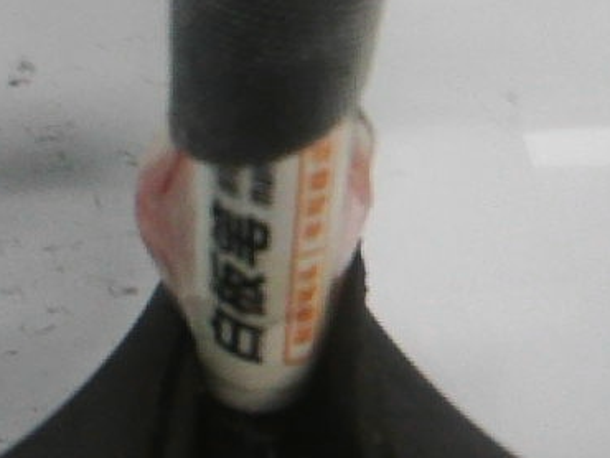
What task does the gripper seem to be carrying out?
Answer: gripping a whiteboard marker
distance camera the whiteboard marker at (x=264, y=277)
Answer: 3.5 in
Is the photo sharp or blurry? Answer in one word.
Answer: blurry
Distance of the point at (x=333, y=389) from the lens?
Answer: 3.7 in
Please give distance of the whiteboard marker at (x=264, y=277) from the point at (x=333, y=389).
Answer: 0.6 in
Which of the two, the point at (x=53, y=73) or the point at (x=144, y=409), is further from the camera?
Answer: the point at (x=53, y=73)
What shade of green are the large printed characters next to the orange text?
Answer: The large characters aren't green; they are black.
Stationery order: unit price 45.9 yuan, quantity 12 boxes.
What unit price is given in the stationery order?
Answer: 45.9 yuan
